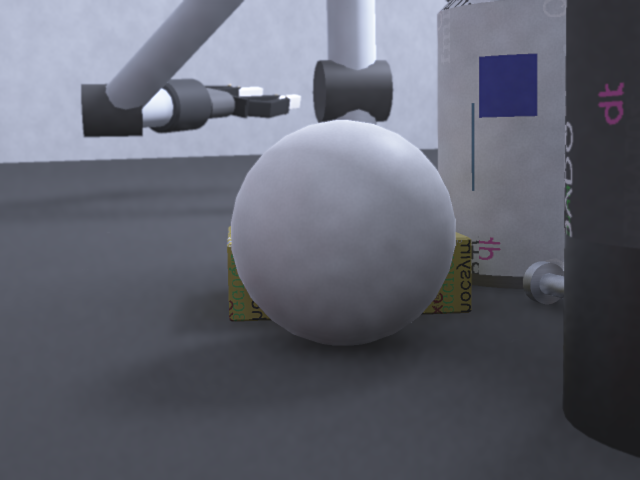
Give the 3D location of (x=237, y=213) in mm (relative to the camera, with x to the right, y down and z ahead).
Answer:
(-24, -8, 258)

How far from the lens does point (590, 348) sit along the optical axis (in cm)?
18.2

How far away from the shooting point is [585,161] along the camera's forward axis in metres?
0.181

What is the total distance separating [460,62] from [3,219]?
517mm

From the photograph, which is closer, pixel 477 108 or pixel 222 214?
pixel 477 108

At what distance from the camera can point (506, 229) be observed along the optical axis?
0.358 metres

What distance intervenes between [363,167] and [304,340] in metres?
0.064

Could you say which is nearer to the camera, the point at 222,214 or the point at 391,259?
the point at 391,259

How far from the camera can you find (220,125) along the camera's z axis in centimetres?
420.1

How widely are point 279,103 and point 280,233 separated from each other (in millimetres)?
870

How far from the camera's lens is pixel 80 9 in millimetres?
3656

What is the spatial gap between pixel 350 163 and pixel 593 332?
0.285ft

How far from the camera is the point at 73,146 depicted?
3673mm

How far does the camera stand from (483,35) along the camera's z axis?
35.5 centimetres

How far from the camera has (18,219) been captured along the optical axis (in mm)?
761

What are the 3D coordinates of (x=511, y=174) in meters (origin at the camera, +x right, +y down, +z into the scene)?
(0.075, -0.026, 0.355)
